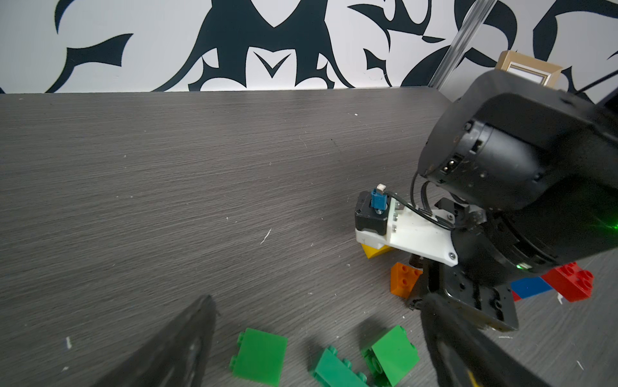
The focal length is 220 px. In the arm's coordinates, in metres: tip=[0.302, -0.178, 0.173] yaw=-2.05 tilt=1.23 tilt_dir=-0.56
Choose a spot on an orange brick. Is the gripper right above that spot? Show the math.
Orange brick: at (404, 274)
Where the gripper would land: (283, 355)
Gap right in the image ~ 0.147 m
Gap up in the image ~ 0.082 m
Image right, in the arm's axes = (cos(yaw), sin(yaw)) = (cos(-2.05), sin(-2.05)) = (-0.461, -0.887)
Image up, in the arm's axes = (-sin(yaw), cos(yaw)) = (0.887, -0.461)
Move = gap right * image right + gap up * image up = 0.147 * (-0.461, -0.887) + 0.082 * (0.887, -0.461) = (0.005, -0.168) m
Target = tip + move = (0.302, -0.178) + (0.005, -0.168) = (0.307, -0.346) m
Length of the move = sqrt(0.005**2 + (-0.168)**2) = 0.168 m
Lined up (within 0.02 m)? 0.168 >= 0.02, so no
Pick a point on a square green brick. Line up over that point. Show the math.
Square green brick: at (256, 364)
Where the gripper would land: (283, 355)
Gap right in the image ~ -0.022 m
Gap up in the image ~ -0.006 m
Image right, in the arm's axes = (cos(yaw), sin(yaw)) = (cos(-2.05), sin(-2.05)) = (-0.461, -0.887)
Image up, in the arm's axes = (-sin(yaw), cos(yaw)) = (0.887, -0.461)
Move = gap right * image right + gap up * image up = -0.022 * (-0.461, -0.887) + (-0.006) * (0.887, -0.461) = (0.005, 0.022) m
Target = tip + move = (0.302, -0.178) + (0.005, 0.022) = (0.307, -0.156) m
Length of the move = sqrt(0.005**2 + 0.022**2) = 0.023 m
Lined up before the move (within 0.02 m)? 0.023 >= 0.02, so no
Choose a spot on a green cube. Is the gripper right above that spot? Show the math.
Green cube: at (391, 356)
Where the gripper would land: (283, 355)
Gap right in the image ~ 0.103 m
Gap up in the image ~ 0.002 m
Image right, in the arm's axes = (cos(yaw), sin(yaw)) = (cos(-2.05), sin(-2.05)) = (-0.461, -0.887)
Image up, in the arm's axes = (-sin(yaw), cos(yaw)) = (0.887, -0.461)
Move = gap right * image right + gap up * image up = 0.103 * (-0.461, -0.887) + 0.002 * (0.887, -0.461) = (-0.046, -0.092) m
Target = tip + move = (0.302, -0.178) + (-0.046, -0.092) = (0.256, -0.270) m
Length of the move = sqrt((-0.046)**2 + (-0.092)**2) = 0.103 m
Lined up (within 0.02 m)? 0.103 >= 0.02, so no
